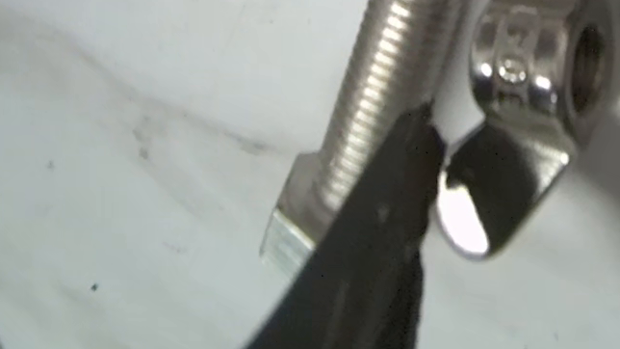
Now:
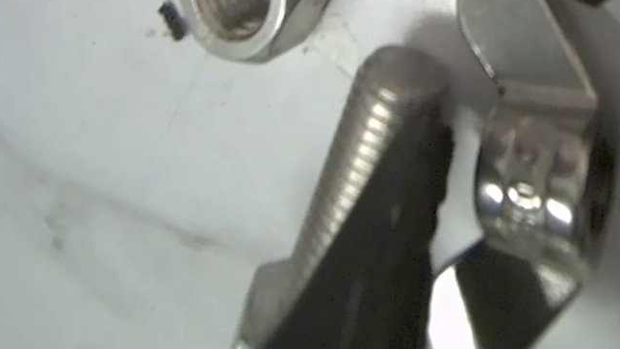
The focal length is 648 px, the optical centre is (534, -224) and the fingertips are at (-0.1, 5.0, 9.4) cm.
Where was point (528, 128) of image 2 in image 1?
[518, 15]
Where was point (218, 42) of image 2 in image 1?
out of view
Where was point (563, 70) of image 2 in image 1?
out of view
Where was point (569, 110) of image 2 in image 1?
out of view
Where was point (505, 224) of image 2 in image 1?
[500, 104]
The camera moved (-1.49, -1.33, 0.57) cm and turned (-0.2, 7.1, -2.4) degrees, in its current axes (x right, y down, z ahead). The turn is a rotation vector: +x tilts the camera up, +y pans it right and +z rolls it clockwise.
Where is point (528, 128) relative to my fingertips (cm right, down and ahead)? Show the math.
Same point in image 1: (518, 15)
Lens distortion: small
Corrected for the turn = (518, 15) rotated by (0.2, -7.1, 2.4) degrees = (427, 13)
Parallax in y = 13 - 128 = -115 px
Pixels from centre = 13 - (-224) = 237 px
Depth = (focal length * move down - pixels from centre * move ahead) / parallax = (648 * (-1.33) - 237 * 0.57) / (-115) = (-861.84 - 135.09) / (-115) = -996.93 / (-115) = 8.7 cm
Right of the camera ≈ -0.1 cm
Down from the camera ≈ 4.4 cm
From the fingertips = (right, down, depth) - fingertips = (-0.1, 4.4, 8.7) - (-0.1, 5.0, 9.4) = (0.0, -0.6, -0.7) cm
Would the fingertips close on that exact spot? yes
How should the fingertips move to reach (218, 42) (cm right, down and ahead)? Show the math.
Same point in image 1: out of view, so can't triangulate
Depth by eye ≈ 10.9 cm
Right of the camera ≈ -5.3 cm
Down from the camera ≈ 4.2 cm
From the fingertips = (right, down, depth) - fingertips = (-5.3, 4.2, 10.9) - (-0.1, 5.0, 9.4) = (-5.2, -0.8, 1.5) cm
Would the fingertips close on that exact spot? no
